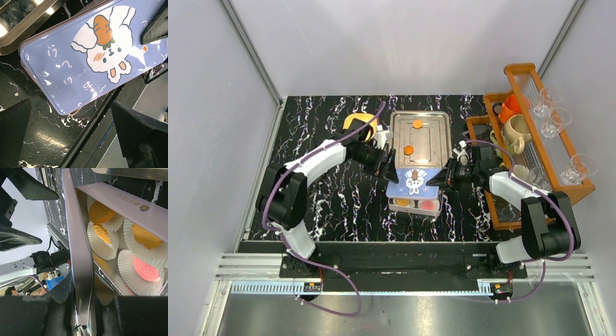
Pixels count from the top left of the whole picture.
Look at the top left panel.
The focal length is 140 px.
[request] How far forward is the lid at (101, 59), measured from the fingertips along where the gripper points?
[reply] 0.054 m
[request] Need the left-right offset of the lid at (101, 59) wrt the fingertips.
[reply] 0.036 m to the right
